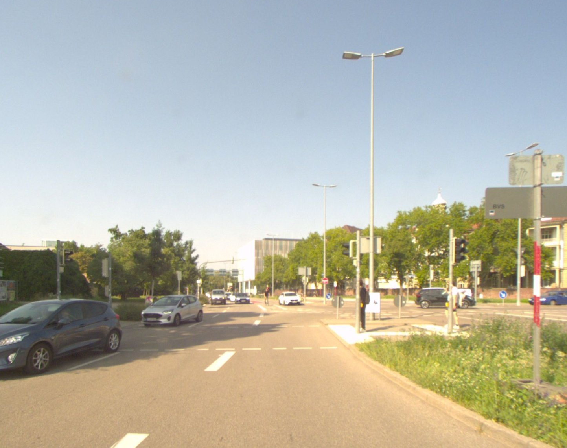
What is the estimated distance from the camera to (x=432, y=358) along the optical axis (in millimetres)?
6854

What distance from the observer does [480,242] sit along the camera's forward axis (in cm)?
6519

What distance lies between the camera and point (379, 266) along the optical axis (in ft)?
262

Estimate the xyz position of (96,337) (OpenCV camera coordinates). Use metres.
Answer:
(-4.57, 2.71, 7.94)

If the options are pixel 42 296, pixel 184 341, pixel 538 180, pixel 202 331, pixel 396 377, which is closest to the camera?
pixel 538 180

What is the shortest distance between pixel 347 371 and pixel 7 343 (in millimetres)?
6561

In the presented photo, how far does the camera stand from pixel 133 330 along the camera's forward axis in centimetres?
1470

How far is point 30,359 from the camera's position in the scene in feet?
19.4

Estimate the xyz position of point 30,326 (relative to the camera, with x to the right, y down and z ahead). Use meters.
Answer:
(-5.22, 2.05, 6.61)

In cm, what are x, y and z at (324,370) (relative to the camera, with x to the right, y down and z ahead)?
(83, 300, 705)

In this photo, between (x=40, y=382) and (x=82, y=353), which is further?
(x=82, y=353)

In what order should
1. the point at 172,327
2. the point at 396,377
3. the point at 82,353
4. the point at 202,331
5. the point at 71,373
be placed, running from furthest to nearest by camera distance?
the point at 172,327, the point at 202,331, the point at 82,353, the point at 71,373, the point at 396,377

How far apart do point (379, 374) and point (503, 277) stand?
272 feet

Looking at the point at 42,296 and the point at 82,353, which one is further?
the point at 42,296

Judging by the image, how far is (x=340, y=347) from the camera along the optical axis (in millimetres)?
9921

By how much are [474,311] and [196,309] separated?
18.1 m

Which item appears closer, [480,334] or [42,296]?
[480,334]

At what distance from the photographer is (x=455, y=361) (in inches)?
257

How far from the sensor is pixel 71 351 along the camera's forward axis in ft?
23.2

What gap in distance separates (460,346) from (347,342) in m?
4.43

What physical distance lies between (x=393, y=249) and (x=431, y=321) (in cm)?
4306

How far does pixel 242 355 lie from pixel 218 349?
1.53 m

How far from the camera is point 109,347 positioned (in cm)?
838
